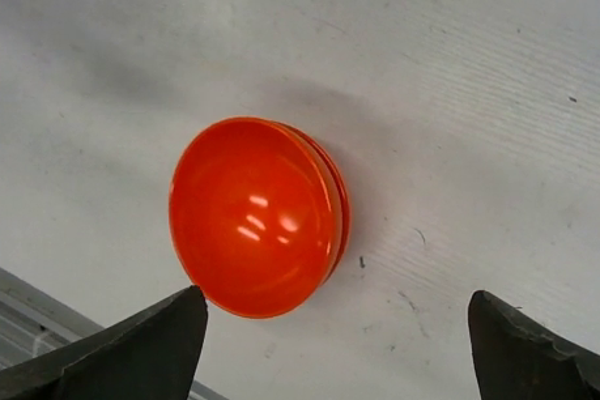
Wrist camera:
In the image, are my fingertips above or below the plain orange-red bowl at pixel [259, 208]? Below
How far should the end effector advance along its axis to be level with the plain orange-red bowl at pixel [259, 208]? 5.1 inches
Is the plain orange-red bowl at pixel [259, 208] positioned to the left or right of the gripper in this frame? Left
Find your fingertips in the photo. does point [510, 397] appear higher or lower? Lower
